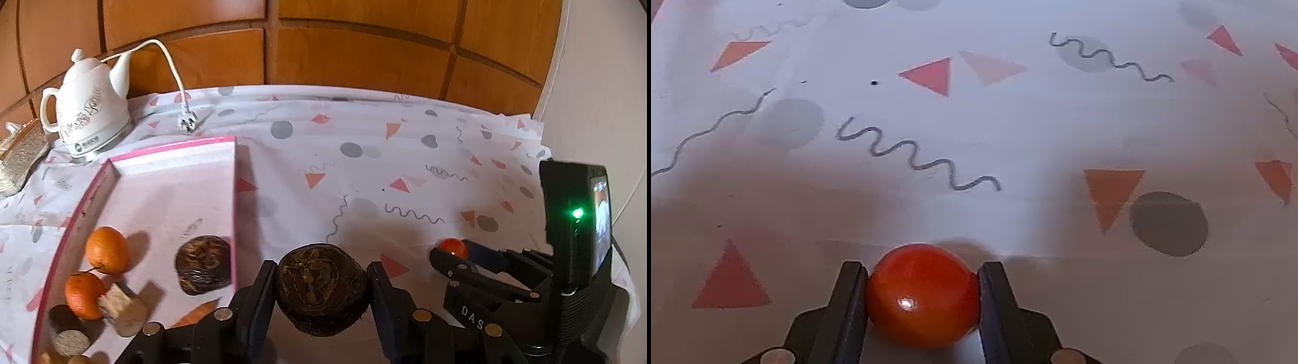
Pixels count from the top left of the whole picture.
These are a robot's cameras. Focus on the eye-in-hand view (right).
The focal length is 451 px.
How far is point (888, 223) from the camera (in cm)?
14.8
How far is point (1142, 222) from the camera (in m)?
0.144
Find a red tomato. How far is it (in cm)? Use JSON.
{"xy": [923, 295], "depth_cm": 10.8}
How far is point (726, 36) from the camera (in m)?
0.228
